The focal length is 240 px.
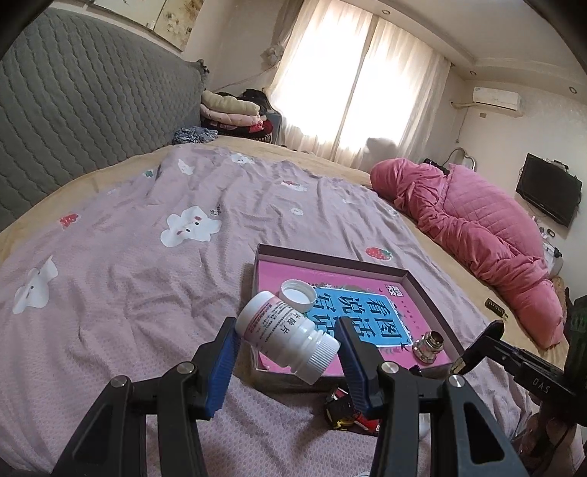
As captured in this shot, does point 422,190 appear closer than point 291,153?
Yes

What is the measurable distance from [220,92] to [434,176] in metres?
1.934

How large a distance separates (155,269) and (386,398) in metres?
0.314

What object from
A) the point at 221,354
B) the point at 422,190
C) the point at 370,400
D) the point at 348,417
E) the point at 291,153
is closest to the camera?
the point at 370,400

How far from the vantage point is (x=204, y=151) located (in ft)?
2.889

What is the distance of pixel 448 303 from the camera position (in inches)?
16.85

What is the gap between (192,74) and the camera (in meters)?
1.233

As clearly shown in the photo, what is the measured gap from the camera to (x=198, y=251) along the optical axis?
1.162ft

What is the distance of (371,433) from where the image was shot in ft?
0.556

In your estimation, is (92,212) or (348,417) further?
(92,212)

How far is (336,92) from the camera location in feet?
7.982

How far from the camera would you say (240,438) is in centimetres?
13.9

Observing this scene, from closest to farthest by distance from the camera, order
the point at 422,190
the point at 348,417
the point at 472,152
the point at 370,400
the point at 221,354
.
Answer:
the point at 370,400 → the point at 221,354 → the point at 348,417 → the point at 422,190 → the point at 472,152

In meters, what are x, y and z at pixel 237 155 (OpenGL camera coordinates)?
(-0.236, 0.360, -0.952)

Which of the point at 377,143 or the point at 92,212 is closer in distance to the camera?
the point at 92,212

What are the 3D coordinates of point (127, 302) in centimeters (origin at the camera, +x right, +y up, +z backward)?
(-19.9, -7.1, -22.2)

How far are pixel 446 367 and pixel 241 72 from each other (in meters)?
3.054

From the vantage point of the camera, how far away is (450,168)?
1026 mm

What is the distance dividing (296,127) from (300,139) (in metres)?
0.167

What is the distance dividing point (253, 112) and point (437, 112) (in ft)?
8.536

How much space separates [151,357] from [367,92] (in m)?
3.182

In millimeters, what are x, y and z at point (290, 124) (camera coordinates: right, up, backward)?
(-34, 1398, -2647)

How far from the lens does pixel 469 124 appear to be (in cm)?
238.4
